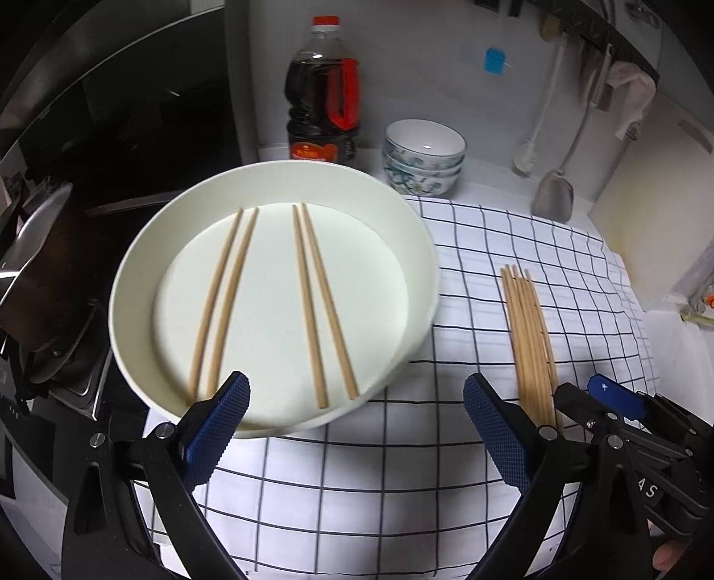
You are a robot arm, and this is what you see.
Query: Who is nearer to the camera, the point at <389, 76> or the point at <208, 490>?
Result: the point at <208, 490>
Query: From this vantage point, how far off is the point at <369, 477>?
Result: 18 cm
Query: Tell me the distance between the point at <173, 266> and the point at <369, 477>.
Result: 29 cm
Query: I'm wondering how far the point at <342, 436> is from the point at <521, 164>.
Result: 51 cm
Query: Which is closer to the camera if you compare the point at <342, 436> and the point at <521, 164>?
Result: the point at <342, 436>
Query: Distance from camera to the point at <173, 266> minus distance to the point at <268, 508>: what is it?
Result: 10 cm
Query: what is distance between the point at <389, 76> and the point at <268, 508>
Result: 53 cm
